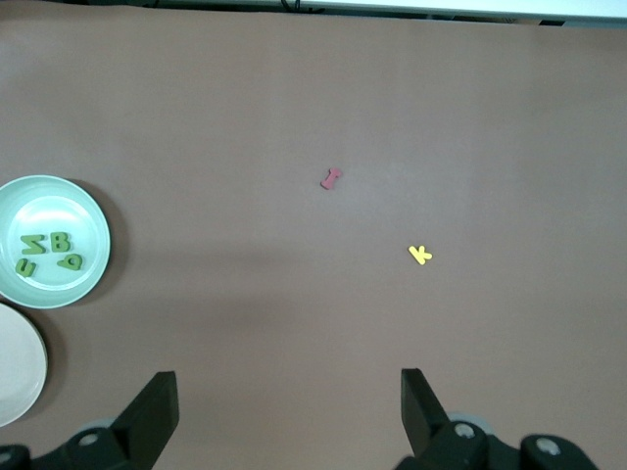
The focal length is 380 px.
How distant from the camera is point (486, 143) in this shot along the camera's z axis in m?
0.586

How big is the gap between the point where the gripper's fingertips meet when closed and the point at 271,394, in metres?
0.478

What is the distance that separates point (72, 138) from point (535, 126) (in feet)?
2.349

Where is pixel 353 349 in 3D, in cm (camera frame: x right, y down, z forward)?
(5.9, 17.7, 59.7)

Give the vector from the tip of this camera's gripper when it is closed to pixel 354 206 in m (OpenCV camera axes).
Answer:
(0.070, -0.107, 0.424)

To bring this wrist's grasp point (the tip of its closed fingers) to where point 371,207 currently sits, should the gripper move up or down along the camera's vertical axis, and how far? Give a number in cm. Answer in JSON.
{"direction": "up", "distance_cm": 10.5}

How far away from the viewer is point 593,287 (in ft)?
1.961

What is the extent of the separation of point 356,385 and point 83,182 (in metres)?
0.529

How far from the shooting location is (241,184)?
1.914ft

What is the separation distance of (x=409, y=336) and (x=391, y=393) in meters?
0.096

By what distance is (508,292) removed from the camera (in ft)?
1.957

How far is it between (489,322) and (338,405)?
27.4cm

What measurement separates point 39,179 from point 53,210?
0.158 ft

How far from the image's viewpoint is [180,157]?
580 mm

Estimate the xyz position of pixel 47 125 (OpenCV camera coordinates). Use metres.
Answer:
(-0.410, -0.170, 0.574)

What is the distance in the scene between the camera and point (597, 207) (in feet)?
1.942

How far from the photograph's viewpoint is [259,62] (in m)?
0.575

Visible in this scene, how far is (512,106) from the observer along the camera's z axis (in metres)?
0.584

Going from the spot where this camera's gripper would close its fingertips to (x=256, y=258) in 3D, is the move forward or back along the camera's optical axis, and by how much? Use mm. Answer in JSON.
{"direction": "forward", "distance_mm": 425}

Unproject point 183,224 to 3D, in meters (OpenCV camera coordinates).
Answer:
(-0.203, -0.018, 0.584)

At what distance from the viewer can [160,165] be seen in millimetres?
580

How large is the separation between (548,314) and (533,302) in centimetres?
3.2
